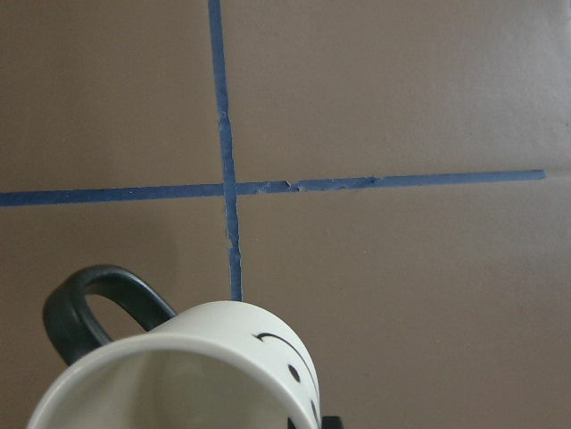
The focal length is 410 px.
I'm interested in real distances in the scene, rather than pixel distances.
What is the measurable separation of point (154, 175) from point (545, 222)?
37.8 cm

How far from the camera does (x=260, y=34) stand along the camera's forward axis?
1.157 feet

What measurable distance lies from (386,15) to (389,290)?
0.253m

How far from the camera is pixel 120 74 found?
0.320 metres

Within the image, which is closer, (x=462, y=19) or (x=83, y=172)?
(x=83, y=172)

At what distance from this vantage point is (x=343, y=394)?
34.9 centimetres

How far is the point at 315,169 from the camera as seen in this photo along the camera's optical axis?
356 millimetres

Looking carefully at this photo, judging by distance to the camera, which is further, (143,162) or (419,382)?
(419,382)

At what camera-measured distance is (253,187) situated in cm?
34.1

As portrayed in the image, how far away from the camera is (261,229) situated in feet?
1.117

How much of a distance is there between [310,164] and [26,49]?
0.762 ft

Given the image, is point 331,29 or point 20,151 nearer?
point 20,151

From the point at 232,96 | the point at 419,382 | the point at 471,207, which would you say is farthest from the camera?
the point at 471,207

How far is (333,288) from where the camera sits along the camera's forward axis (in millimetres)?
353

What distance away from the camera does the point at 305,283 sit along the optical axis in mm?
347

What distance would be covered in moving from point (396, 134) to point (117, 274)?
0.279 m

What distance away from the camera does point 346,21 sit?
375 millimetres

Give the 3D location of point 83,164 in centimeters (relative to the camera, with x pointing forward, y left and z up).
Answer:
(30.8, 15.1, 3.9)

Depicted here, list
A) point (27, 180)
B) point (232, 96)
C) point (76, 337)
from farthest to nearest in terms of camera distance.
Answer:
point (232, 96), point (27, 180), point (76, 337)

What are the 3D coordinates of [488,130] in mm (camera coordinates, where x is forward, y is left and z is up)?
(407, -199, 85)

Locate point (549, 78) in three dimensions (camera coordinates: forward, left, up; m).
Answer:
(0.434, -0.277, 0.146)

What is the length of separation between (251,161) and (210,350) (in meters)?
0.235
